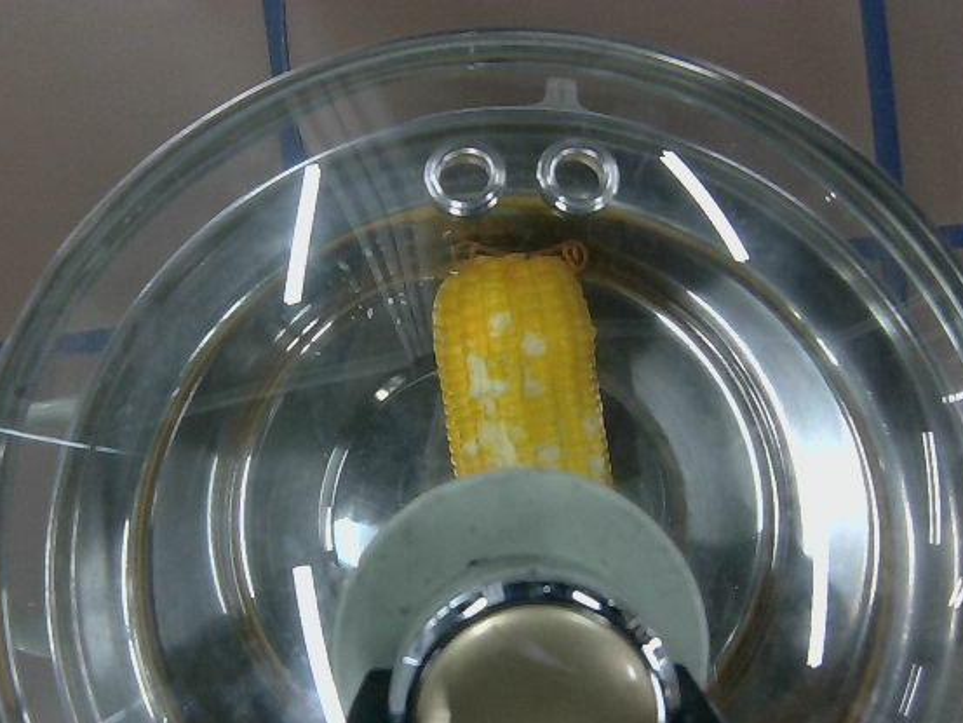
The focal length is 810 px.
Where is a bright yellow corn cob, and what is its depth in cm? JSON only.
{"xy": [512, 323], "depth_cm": 24.0}
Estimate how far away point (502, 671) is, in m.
0.131
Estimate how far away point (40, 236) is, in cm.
33.1
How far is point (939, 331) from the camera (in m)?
0.190
